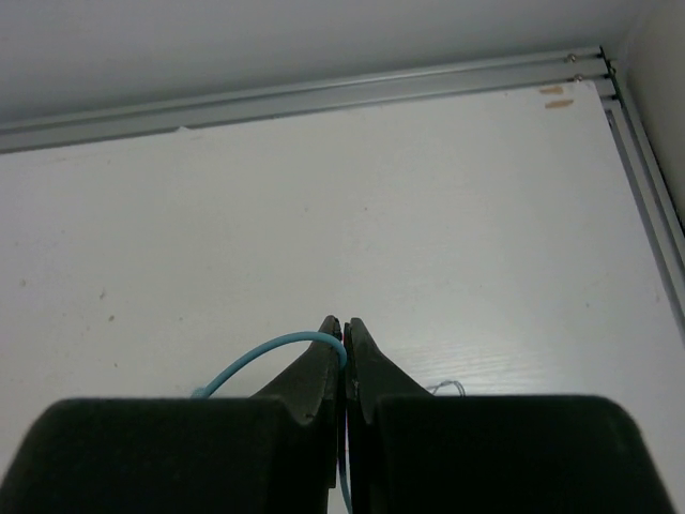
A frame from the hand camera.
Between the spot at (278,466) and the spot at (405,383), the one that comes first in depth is the spot at (278,466).
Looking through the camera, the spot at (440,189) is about 43.3 cm away.
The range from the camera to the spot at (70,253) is 43.9 cm.
